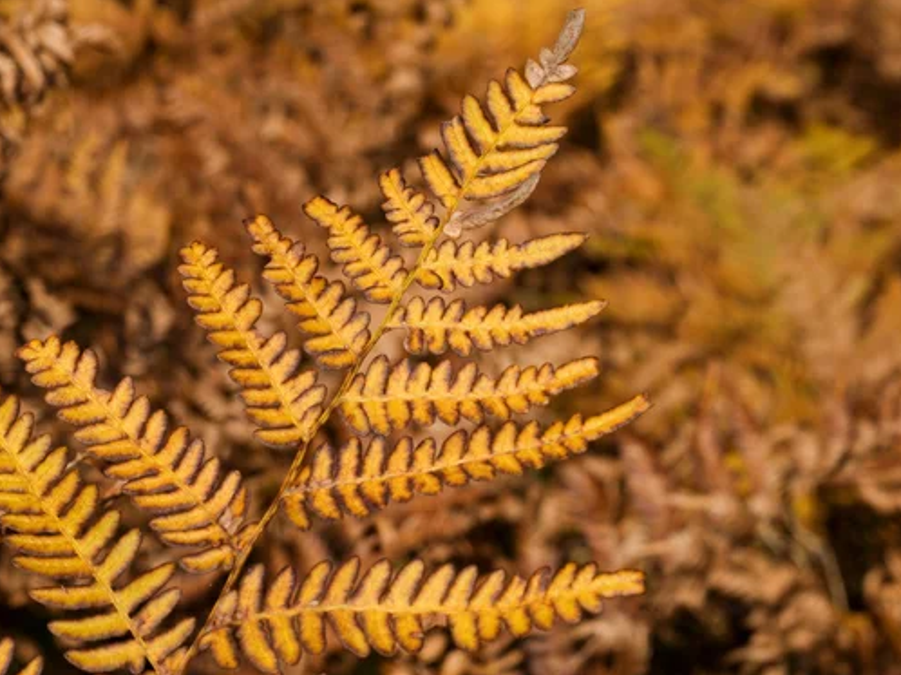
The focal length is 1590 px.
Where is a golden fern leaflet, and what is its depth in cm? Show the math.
Pixel: (398, 607)
Endpoints: (207, 636), (641, 589)
Size in pixels = √((641 − 207)² + (636 − 589)²) = 437 px
True size ≈ 6.8 cm
Distance = focal length × true size / size in pixels = 1590 × 6.8 / 437 = 24.7 cm
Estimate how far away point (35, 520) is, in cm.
24.8
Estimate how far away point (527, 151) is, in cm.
25.5
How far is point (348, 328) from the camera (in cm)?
25.9
